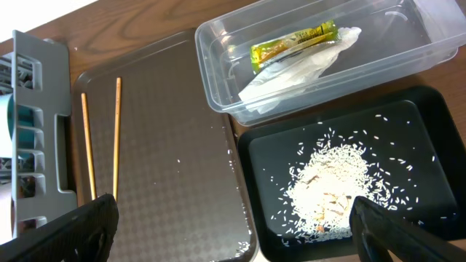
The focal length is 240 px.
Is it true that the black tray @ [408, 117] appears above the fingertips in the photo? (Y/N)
Y.
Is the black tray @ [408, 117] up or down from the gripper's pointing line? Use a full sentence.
To aim directly at the black tray @ [408, 117], the end effector must shift, in its own frame, down.
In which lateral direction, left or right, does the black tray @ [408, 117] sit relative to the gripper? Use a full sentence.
Relative to my fingers, the black tray @ [408, 117] is on my right.
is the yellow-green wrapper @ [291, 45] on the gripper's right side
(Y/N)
Y.
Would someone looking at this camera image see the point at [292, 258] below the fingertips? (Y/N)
Y.
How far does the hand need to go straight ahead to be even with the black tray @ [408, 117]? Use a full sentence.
In the pointing direction, the distance still to close between the jaws and the black tray @ [408, 117] is 23.8 centimeters.
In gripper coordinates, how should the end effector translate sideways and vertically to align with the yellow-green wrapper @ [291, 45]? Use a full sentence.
The alignment correction needed for the yellow-green wrapper @ [291, 45] in the gripper's own frame is 9.1 centimeters to the right and 3.9 centimeters up.
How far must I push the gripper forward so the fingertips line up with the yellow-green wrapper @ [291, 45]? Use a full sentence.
Ignoring sideways offset, the yellow-green wrapper @ [291, 45] is ahead of the fingertips along the gripper's pointing direction by 31.1 centimeters.
